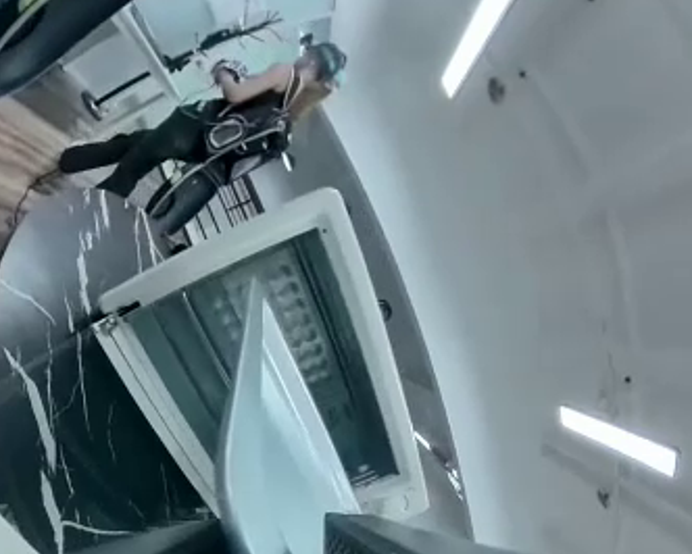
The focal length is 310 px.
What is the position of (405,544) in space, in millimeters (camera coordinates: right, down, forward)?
(20, 71, 67)

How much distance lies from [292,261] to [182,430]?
213 mm

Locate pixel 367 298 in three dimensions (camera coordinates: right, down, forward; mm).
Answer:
(20, 20, 298)

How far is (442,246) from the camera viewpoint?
366.0 cm

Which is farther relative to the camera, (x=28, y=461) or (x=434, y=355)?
(x=434, y=355)

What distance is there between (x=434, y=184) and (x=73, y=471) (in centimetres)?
393.0

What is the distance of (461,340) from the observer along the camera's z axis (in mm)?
3614

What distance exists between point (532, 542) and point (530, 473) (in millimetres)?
1322

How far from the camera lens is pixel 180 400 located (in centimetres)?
29.1

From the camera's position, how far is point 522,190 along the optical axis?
3272mm

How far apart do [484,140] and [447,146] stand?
416 mm

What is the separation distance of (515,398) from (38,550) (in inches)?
169.64

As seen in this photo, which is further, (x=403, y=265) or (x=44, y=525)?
(x=403, y=265)

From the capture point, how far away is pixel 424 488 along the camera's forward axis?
0.346m

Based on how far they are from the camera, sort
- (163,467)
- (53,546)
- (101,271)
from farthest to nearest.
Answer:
(101,271) > (163,467) > (53,546)

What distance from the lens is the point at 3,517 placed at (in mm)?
71

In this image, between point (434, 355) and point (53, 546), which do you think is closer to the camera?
point (53, 546)

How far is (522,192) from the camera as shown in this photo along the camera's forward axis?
3.276 meters

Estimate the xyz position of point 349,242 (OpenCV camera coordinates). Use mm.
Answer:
(3, -30, 287)

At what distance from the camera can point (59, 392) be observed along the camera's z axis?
163 mm

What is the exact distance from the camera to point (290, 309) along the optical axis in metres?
0.318

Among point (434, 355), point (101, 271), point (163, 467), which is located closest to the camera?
point (163, 467)

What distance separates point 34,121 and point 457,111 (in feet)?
12.155
